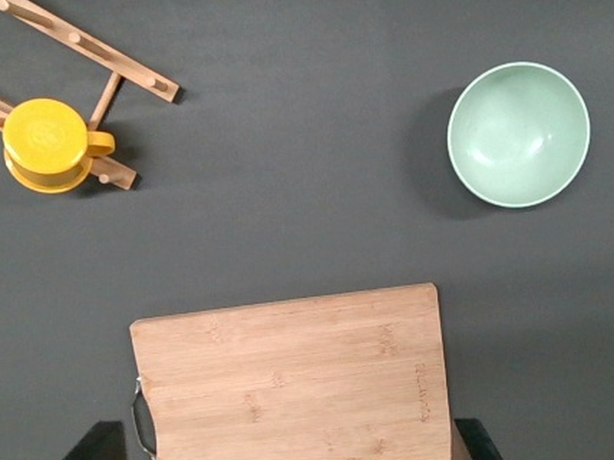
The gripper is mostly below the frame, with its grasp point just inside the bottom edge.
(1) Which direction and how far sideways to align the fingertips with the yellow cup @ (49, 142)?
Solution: left 9 in
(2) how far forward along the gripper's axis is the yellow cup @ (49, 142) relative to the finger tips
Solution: 13 in
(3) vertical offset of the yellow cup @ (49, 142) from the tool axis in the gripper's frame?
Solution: up 5 in
